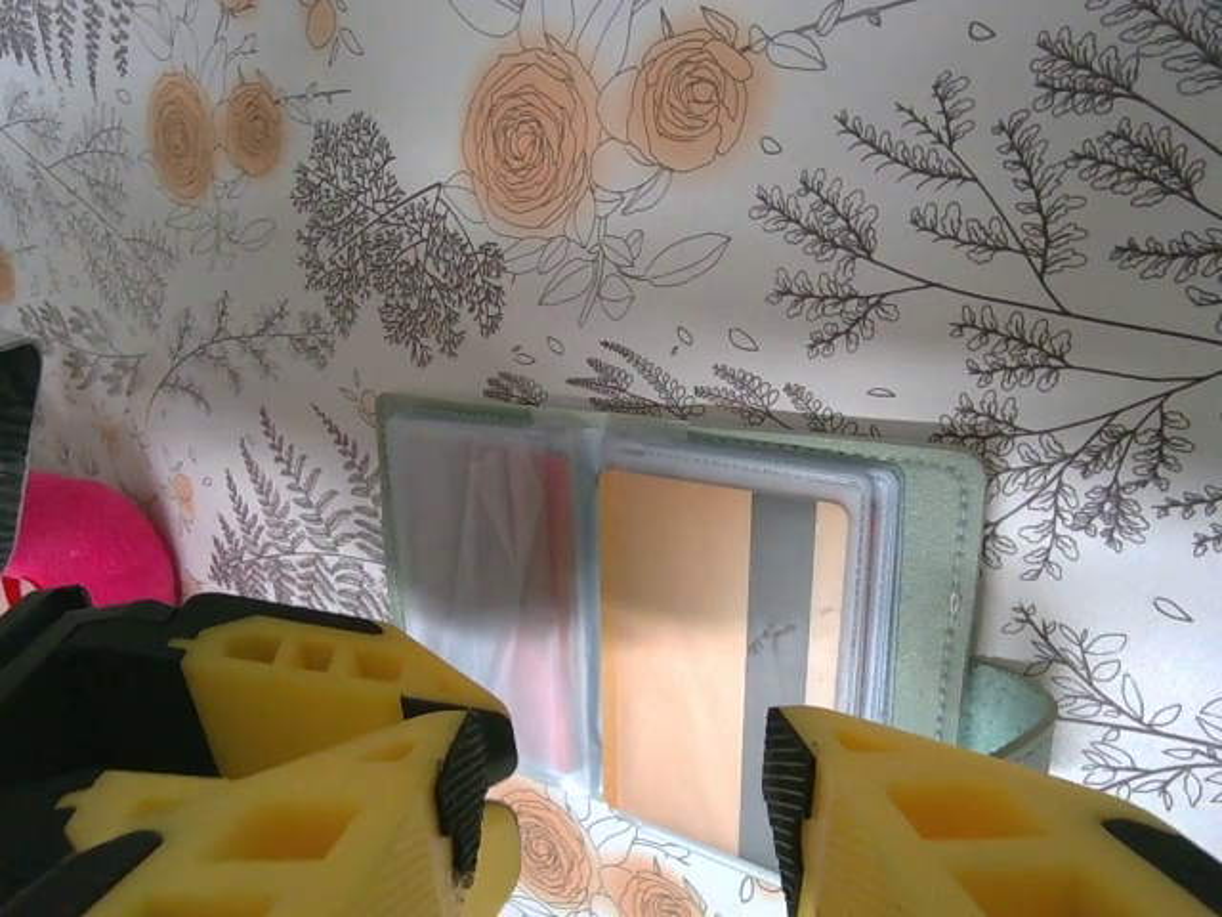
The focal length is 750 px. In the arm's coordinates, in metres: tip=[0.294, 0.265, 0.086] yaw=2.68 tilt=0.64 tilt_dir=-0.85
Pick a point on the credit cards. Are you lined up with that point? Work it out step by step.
Credit cards: pixel (669, 631)
Going straight down, the gripper lands at: (822, 570)
Offset right in the image ~ -0.035 m
Offset up in the image ~ -0.022 m
Image right, in the arm's axes = (cos(yaw), sin(yaw)) = (cos(2.68), sin(2.68)) = (-0.895, 0.445)
Image up, in the arm's axes = (-sin(yaw), cos(yaw)) = (-0.445, -0.895)
Move = offset right * image right + offset up * image up = -0.035 * (-0.895, 0.445) + (-0.022) * (-0.445, -0.895) = (0.041, 0.004) m
Target = tip + move = (0.294, 0.265) + (0.041, 0.004) = (0.335, 0.269) m
Length of the move = sqrt(0.041**2 + 0.004**2) = 0.041 m
Lined up (within 0.02 m)? 0.041 >= 0.02, so no
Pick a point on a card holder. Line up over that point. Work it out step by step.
Card holder: pixel (936, 554)
Going straight down, the gripper lands at: (822, 570)
Offset right in the image ~ 0.021 m
Offset up in the image ~ 0.007 m
Image right, in the arm's axes = (cos(yaw), sin(yaw)) = (cos(2.68), sin(2.68)) = (-0.895, 0.445)
Image up, in the arm's axes = (-sin(yaw), cos(yaw)) = (-0.445, -0.895)
Move = offset right * image right + offset up * image up = 0.021 * (-0.895, 0.445) + 0.007 * (-0.445, -0.895) = (-0.022, 0.003) m
Target = tip + move = (0.294, 0.265) + (-0.022, 0.003) = (0.272, 0.268) m
Length of the move = sqrt((-0.022)**2 + 0.003**2) = 0.022 m
Lined up to begin with (within 0.02 m)? 0.022 >= 0.02, so no
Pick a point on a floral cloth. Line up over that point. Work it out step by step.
Floral cloth: pixel (860, 230)
Going straight down, the gripper lands at: (822, 570)
Offset right in the image ~ 0.004 m
Offset up in the image ~ 0.066 m
Image right, in the arm's axes = (cos(yaw), sin(yaw)) = (cos(2.68), sin(2.68)) = (-0.895, 0.445)
Image up, in the arm's axes = (-sin(yaw), cos(yaw)) = (-0.445, -0.895)
Move = offset right * image right + offset up * image up = 0.004 * (-0.895, 0.445) + 0.066 * (-0.445, -0.895) = (-0.033, -0.057) m
Target = tip + move = (0.294, 0.265) + (-0.033, -0.057) = (0.261, 0.208) m
Length of the move = sqrt((-0.033)**2 + (-0.057)**2) = 0.066 m
Lined up to begin with (within 0.02 m)? 0.066 >= 0.02, so no
